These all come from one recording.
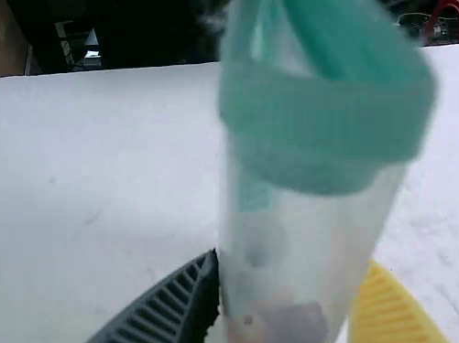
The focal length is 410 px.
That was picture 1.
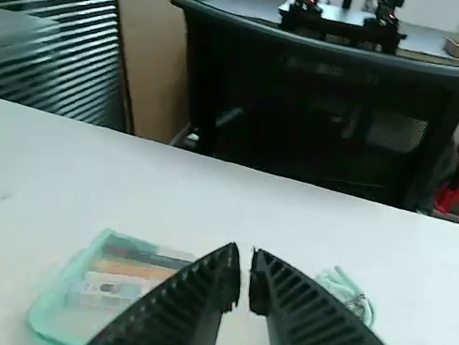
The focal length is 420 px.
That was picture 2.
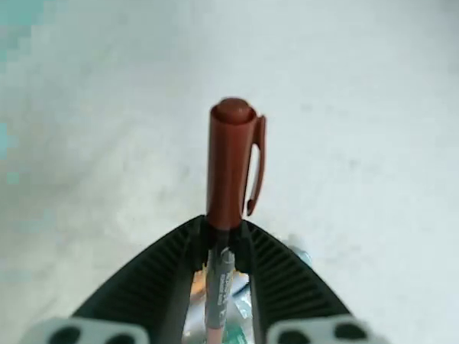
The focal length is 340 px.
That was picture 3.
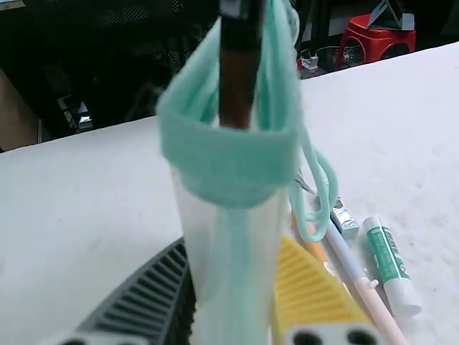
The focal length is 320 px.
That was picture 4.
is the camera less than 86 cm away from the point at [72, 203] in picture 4 Yes.
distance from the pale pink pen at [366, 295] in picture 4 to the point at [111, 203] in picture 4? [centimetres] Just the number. 25.7
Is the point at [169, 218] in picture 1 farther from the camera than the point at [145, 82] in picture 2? No.
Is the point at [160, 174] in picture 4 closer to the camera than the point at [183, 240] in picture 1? No.
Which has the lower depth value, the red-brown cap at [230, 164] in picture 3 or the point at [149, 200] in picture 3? red-brown cap at [230, 164] in picture 3
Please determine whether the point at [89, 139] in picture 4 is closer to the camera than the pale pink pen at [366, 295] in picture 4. No.
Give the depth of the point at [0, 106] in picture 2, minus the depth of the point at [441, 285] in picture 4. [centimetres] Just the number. 42.8
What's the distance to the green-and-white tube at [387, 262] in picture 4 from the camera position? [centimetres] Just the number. 24.9
